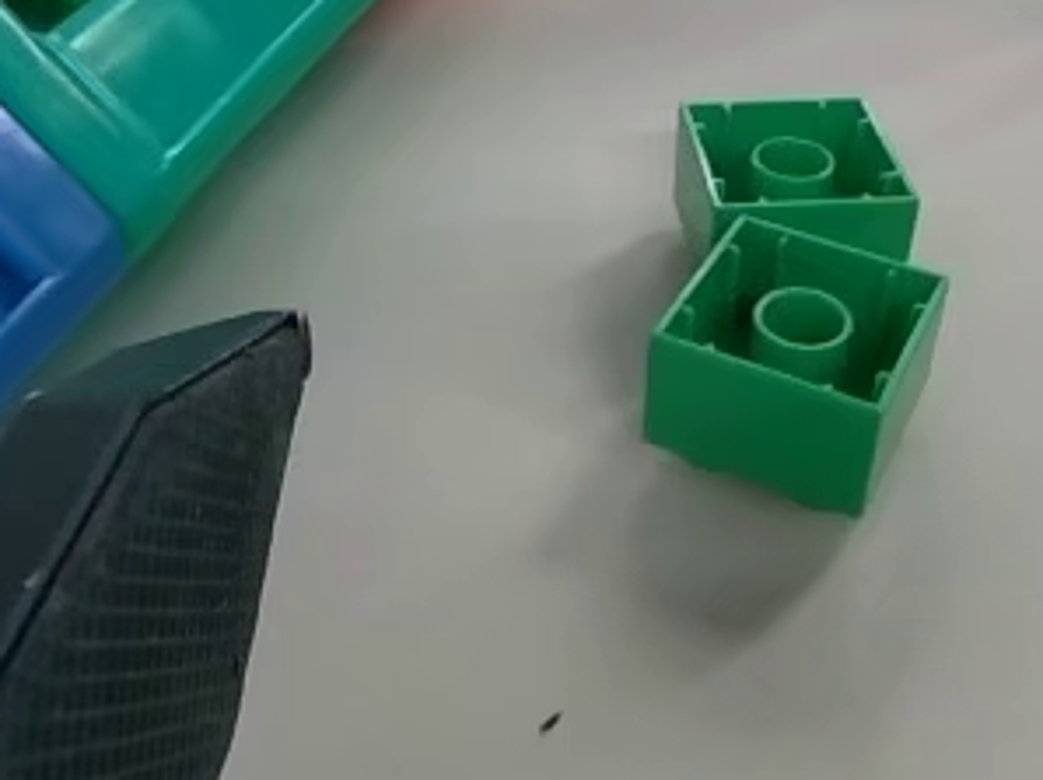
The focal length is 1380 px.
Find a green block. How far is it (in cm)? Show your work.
Pixel: (792, 355)
Opposite edges: (746, 475), (831, 242)
Size in pixels = sqrt((831 - 746)^2 + (475 - 242)^2) = 248 px
Physical size: about 3.5 cm
Distance = focal length * physical size / size in pixels = 1380 * 3.5 / 248 = 19.5 cm
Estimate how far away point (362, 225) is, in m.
0.231
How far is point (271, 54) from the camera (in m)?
0.214
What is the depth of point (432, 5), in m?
0.294
